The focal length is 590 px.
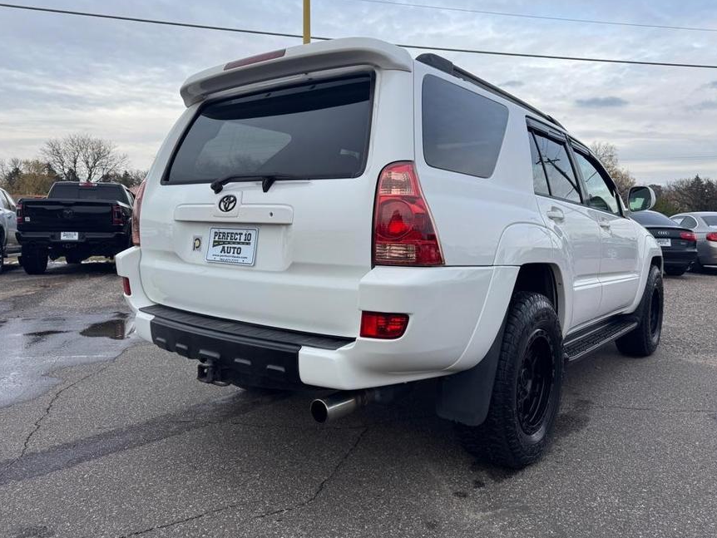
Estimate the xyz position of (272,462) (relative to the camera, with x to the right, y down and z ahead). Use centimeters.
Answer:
(-45, 100, 305)

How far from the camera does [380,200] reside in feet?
7.77

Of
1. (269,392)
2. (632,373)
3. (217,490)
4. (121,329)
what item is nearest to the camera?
(217,490)

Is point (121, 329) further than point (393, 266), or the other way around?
point (121, 329)

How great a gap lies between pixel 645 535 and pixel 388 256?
1.55m

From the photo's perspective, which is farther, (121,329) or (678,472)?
(121,329)

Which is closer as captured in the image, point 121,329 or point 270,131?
point 270,131

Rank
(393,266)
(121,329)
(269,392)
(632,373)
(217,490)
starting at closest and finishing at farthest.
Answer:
(393,266), (217,490), (269,392), (632,373), (121,329)

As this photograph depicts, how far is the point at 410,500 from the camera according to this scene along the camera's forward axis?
2.66 meters

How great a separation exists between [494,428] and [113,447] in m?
2.07

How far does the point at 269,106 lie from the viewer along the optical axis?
118 inches

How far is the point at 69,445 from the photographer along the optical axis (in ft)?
10.9

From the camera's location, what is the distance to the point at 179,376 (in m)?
4.63

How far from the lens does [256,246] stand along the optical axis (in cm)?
272

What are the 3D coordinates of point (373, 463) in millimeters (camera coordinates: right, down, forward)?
(76, 1007, 3042)

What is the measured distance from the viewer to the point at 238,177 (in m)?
2.83

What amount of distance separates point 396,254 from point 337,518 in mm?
1164

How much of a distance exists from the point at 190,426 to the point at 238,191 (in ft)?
5.25

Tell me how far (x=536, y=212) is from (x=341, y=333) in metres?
1.39

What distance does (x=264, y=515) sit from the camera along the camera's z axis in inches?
99.4

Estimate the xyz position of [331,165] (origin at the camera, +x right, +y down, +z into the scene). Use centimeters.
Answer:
(-12, -46, 258)

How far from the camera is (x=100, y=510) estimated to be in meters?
2.59

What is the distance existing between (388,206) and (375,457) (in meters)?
1.46
